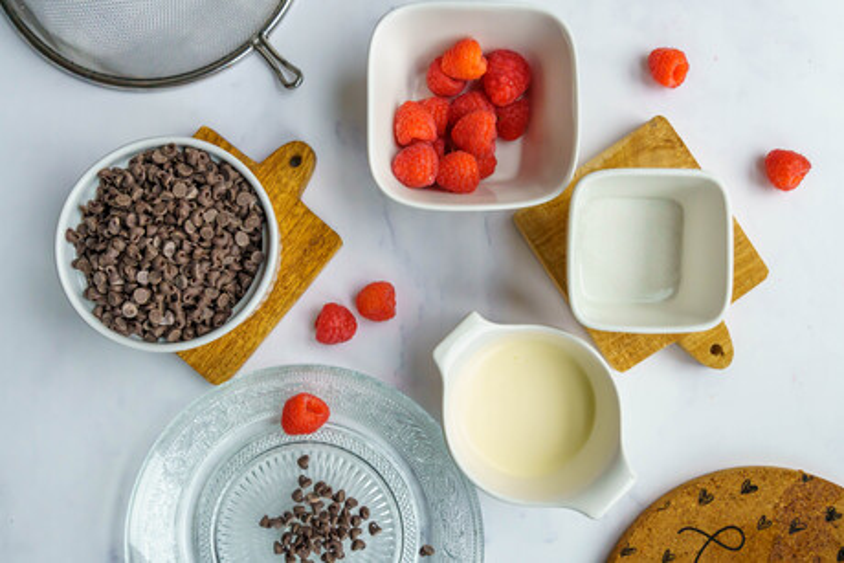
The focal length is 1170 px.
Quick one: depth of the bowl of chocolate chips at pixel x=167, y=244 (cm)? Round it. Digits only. 60
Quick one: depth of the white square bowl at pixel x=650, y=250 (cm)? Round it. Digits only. 63
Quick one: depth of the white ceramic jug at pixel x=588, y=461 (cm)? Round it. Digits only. 62
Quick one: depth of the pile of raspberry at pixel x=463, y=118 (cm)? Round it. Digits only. 61
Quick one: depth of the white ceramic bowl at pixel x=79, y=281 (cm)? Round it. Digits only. 61
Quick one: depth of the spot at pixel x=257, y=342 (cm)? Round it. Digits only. 64
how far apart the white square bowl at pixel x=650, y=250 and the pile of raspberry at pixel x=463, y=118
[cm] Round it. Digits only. 12
